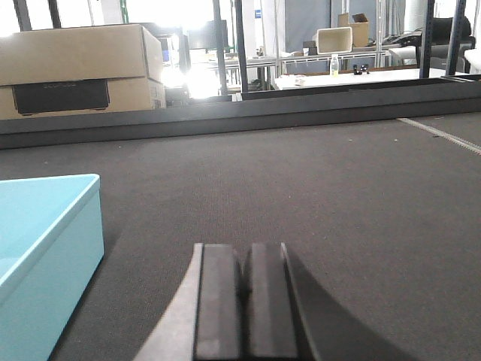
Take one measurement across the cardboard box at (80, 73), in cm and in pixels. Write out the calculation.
Actual size ≈ 20.7 cm
Endpoints: (77, 28), (83, 113)
Size in the image = sqrt((83 - 77)^2 + (113 - 28)^2) = 85 px
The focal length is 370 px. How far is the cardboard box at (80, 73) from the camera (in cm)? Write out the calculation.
Distance = focal length * actual size / size in the image = 370 * 20.7 / 85 = 90.1 cm
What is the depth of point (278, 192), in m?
0.582
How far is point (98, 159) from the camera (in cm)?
83.5
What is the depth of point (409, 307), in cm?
32.3
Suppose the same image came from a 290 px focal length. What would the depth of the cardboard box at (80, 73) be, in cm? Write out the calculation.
Distance = focal length * actual size / size in the image = 290 * 20.7 / 85 = 70.6 cm
